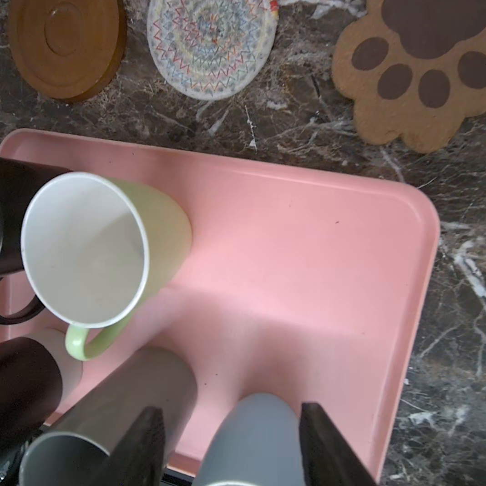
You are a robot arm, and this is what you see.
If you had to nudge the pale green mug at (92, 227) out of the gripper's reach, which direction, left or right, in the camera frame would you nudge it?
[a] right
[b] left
b

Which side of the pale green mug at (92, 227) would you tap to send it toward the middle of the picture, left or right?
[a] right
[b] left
b

